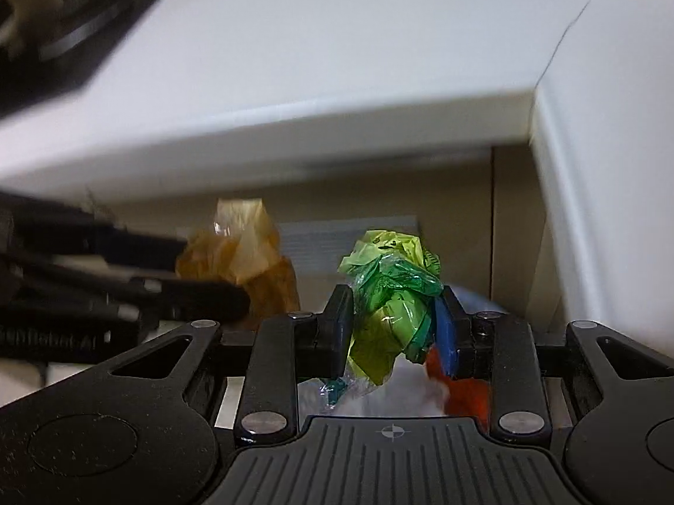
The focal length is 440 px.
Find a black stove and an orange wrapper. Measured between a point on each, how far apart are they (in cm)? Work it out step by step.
Black stove: pixel (41, 32), depth ≈ 53.0 cm
Orange wrapper: pixel (246, 248), depth ≈ 19.0 cm
Gap across the image ≈ 59.7 cm
Depth gap = 53.0 - 19.0 = 34.0 cm
Total distance = √(gap across the image² + depth gap²) = √(59.7² + 34.0²) = 68.7 cm
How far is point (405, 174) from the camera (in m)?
0.311
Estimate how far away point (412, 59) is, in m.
0.249
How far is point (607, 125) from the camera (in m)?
0.189
